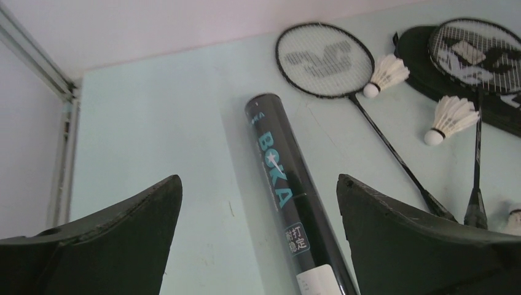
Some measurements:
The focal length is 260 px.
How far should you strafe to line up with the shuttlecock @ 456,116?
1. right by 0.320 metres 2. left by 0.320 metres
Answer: 1
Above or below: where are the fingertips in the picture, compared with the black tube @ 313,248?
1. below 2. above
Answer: 2
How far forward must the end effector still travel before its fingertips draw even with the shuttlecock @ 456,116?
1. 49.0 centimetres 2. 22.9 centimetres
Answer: 2
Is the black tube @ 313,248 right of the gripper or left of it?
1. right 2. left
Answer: 1
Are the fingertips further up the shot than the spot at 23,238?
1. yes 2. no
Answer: 1
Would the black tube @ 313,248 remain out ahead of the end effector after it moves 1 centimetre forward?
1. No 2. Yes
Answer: 2
